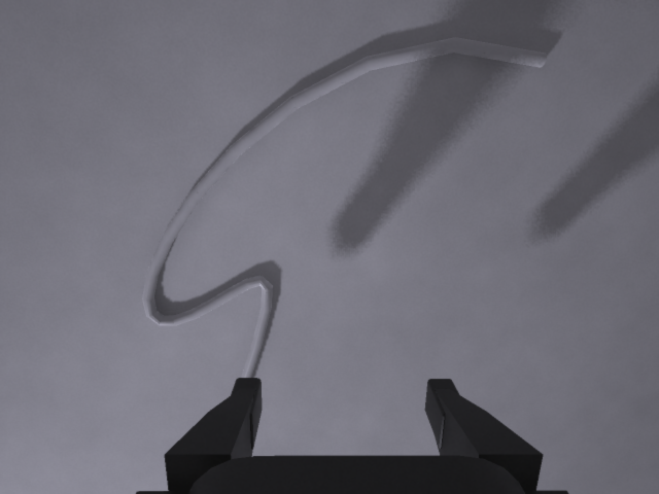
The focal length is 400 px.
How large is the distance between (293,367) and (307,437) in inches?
1.80

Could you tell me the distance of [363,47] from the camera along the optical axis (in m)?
0.14

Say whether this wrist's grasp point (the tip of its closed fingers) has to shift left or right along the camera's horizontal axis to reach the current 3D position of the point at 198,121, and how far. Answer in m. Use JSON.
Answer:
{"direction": "left", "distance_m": 0.053}

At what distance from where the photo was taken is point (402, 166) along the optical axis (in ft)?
0.51

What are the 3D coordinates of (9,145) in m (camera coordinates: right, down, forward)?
(-0.114, -0.036, 0.143)

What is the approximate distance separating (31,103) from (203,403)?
144 millimetres

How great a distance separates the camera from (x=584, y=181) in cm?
16.2

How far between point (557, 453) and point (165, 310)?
223 millimetres

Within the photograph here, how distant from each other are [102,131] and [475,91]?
0.444 ft

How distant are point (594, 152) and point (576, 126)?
1.4 cm

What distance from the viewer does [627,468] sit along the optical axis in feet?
0.76

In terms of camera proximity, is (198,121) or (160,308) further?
(160,308)

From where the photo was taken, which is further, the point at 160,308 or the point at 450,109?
the point at 160,308

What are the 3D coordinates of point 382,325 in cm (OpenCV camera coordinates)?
(2.4, 3.6, 18.2)

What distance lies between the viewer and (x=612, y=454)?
0.23 metres

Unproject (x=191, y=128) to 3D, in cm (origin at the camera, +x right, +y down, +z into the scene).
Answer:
(-5.0, -4.3, 14.4)

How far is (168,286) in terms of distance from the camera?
6.61 inches

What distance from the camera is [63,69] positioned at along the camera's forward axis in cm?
13.4

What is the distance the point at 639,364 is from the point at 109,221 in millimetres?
257

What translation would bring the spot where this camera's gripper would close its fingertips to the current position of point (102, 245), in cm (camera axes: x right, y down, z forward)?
(-9.6, -5.8, 0.5)

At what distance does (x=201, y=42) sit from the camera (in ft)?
0.44

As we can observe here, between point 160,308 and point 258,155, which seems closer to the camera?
point 258,155

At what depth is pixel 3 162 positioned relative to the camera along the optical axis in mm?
145

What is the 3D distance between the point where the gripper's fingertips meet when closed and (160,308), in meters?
0.09
